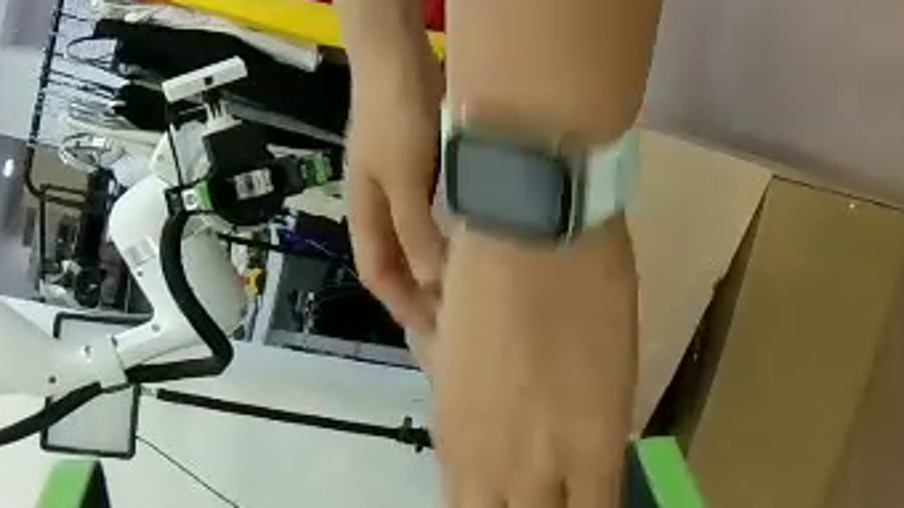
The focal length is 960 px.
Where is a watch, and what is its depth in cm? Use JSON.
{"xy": [517, 187], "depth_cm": 29.8}
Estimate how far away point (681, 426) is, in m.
0.383
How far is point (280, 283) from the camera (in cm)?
327.4
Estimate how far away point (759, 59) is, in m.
0.513
